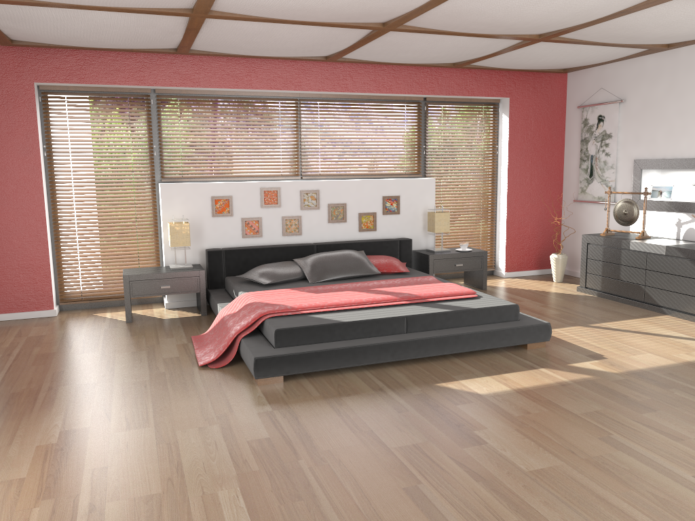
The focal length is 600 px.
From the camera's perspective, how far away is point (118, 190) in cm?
581

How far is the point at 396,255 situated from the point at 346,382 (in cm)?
281

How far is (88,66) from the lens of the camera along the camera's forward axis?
5.40m

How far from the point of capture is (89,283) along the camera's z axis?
19.1 ft

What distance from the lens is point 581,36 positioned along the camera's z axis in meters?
4.98

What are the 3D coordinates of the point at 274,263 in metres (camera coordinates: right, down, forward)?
(-0.67, 0.03, 5.54)

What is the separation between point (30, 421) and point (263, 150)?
12.1 feet

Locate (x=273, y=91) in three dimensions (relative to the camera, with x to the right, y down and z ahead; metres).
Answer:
(-0.75, -1.71, 6.07)

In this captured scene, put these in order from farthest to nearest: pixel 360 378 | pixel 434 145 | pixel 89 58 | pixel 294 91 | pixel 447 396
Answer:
pixel 434 145 > pixel 294 91 > pixel 89 58 > pixel 360 378 > pixel 447 396

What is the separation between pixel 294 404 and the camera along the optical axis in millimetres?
3399

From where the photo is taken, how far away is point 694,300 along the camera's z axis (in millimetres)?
5064

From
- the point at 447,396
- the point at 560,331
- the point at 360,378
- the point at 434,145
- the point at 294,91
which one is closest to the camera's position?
the point at 447,396

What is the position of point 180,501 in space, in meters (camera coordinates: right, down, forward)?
(-0.67, 0.97, 2.42)

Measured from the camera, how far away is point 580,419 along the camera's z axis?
3.15m

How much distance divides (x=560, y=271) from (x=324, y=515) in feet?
17.2

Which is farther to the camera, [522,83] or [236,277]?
[522,83]

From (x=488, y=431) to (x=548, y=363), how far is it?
1214 millimetres

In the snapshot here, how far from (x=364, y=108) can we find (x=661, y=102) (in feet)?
9.75

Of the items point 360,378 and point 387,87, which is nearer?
point 360,378

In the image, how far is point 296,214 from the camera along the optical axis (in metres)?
6.14

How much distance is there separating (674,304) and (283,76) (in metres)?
4.21

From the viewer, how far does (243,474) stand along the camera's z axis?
8.61 ft

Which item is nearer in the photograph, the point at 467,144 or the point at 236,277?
the point at 236,277
